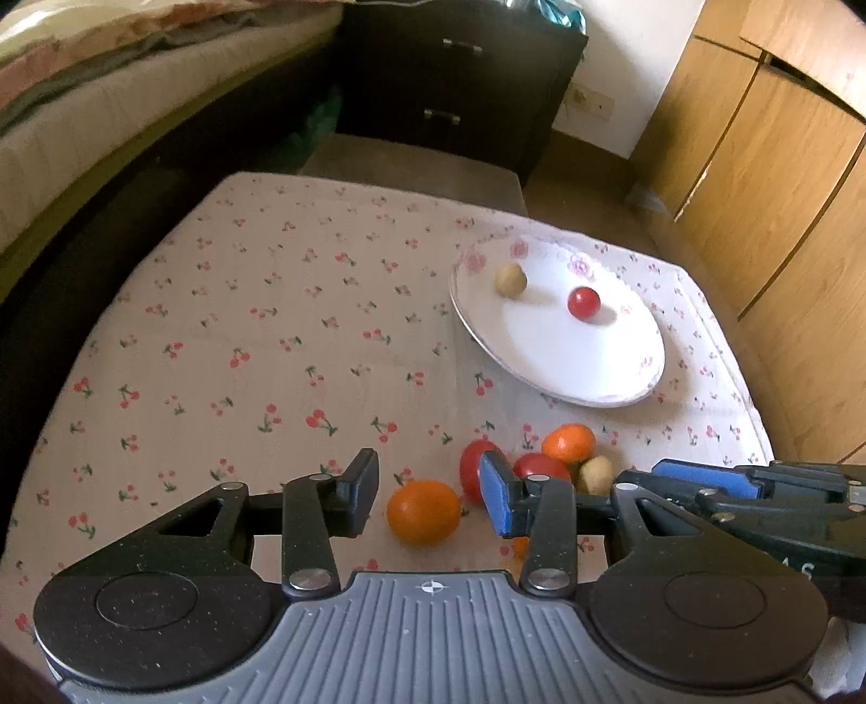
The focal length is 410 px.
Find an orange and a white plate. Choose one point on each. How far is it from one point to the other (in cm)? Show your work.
Orange: at (422, 512), depth: about 18.5 cm
White plate: at (609, 360), depth: about 31.2 cm
Gap across the image: about 16.8 cm
Depth gap = 31.2 - 18.5 = 12.7 cm
Total distance = sqrt(gap across the image^2 + depth gap^2) = sqrt(16.8^2 + 12.7^2) = 21.1 cm
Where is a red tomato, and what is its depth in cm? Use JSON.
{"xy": [584, 301], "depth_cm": 32.6}
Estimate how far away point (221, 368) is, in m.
0.230
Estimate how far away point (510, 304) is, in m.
0.326
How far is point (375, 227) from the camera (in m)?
0.363
